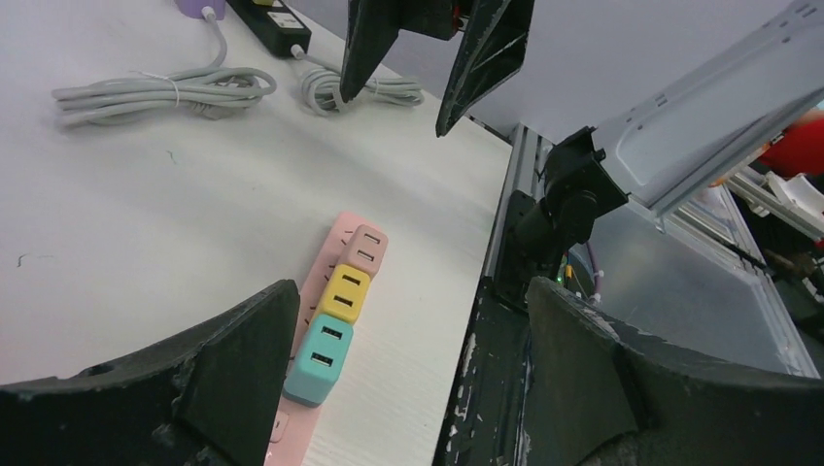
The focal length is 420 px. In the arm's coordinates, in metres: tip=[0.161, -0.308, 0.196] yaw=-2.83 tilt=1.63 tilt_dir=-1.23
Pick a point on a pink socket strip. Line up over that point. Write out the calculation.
Pink socket strip: at (295, 419)
Spot straight below the gripper: (311, 428)
Error right in the image ≈ -0.010 m
Error up in the image ≈ 0.003 m
Image right, in the arm's axes = (cos(yaw), sin(yaw)) = (cos(-2.83), sin(-2.83)) = (-0.952, -0.307)
Image up, in the arm's axes = (-sin(yaw), cos(yaw)) = (0.307, -0.952)
Move = error right * image right + error up * image up = -0.010 * (-0.952, -0.307) + 0.003 * (0.307, -0.952) = (0.010, 0.000) m
New position = tip + move = (0.161, -0.308) + (0.010, 0.000) = (0.171, -0.308) m
Distance to move = sqrt(0.010^2 + 0.000^2) = 0.010 m
Lined up to begin with (within 0.02 m)? 0.010 < 0.02, so yes
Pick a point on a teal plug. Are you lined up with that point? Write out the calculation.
Teal plug: at (313, 378)
Spot straight below the gripper: (311, 428)
Error right in the image ≈ -0.011 m
Error up in the image ≈ 0.012 m
Image right, in the arm's axes = (cos(yaw), sin(yaw)) = (cos(-2.83), sin(-2.83)) = (-0.952, -0.307)
Image up, in the arm's axes = (-sin(yaw), cos(yaw)) = (0.307, -0.952)
Move = error right * image right + error up * image up = -0.011 * (-0.952, -0.307) + 0.012 * (0.307, -0.952) = (0.014, -0.008) m
New position = tip + move = (0.161, -0.308) + (0.014, -0.008) = (0.175, -0.316) m
Distance to move = sqrt(0.014^2 + (-0.008)^2) = 0.016 m
Lined up (within 0.02 m)? 0.016 < 0.02, so yes
